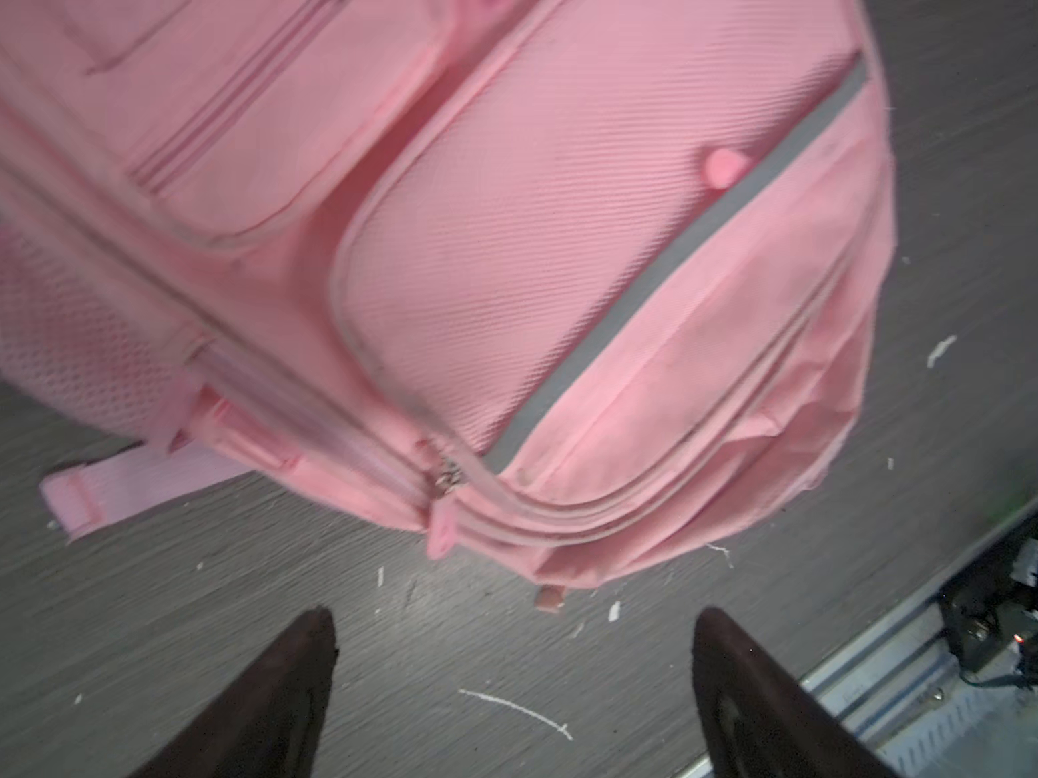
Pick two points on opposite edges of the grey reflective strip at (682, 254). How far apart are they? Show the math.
Physical size: about 21.0 cm
Opposite edges: (484, 464), (864, 62)
Apparent size = sqrt((864 - 484)^2 + (464 - 62)^2) = 553 px
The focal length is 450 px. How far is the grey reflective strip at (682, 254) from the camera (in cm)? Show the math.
Depth = focal length * physical size / apparent size = 450 * 21.0 / 553 = 17.1 cm
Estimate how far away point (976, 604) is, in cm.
34.5
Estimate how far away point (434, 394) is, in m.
0.157
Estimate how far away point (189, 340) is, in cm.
13.9
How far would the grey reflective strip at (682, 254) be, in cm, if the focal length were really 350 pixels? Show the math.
Depth = focal length * physical size / apparent size = 350 * 21.0 / 553 = 13.3 cm
